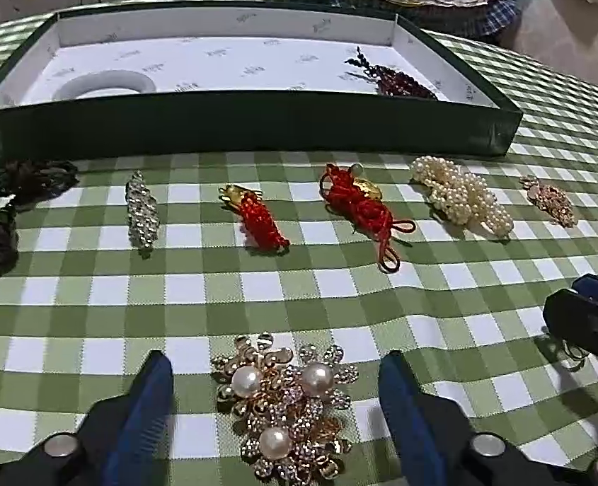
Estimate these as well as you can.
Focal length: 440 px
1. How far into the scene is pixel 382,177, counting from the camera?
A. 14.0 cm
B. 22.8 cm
B.
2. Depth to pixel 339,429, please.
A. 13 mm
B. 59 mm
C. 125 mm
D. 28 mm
C.
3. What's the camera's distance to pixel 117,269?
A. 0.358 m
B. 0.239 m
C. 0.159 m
C.
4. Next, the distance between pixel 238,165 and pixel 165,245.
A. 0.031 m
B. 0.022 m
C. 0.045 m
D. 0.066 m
D.
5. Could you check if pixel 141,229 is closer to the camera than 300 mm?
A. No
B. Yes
B.
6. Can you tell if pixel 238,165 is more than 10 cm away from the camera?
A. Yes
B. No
A.
